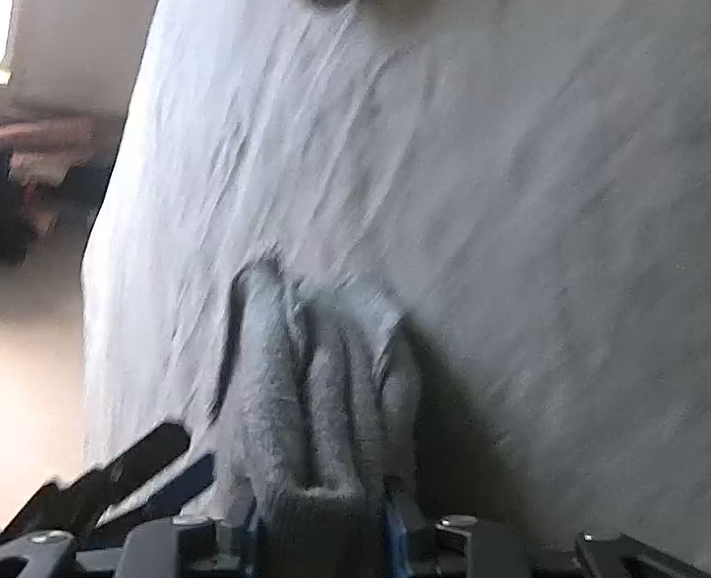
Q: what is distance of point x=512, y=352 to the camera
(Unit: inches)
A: ~8.8 in
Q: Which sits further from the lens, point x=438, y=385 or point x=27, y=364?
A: point x=27, y=364
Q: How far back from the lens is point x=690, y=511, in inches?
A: ~5.8 in
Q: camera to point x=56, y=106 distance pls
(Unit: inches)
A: ~97.7 in
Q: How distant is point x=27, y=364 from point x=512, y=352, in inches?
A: ~94.0 in
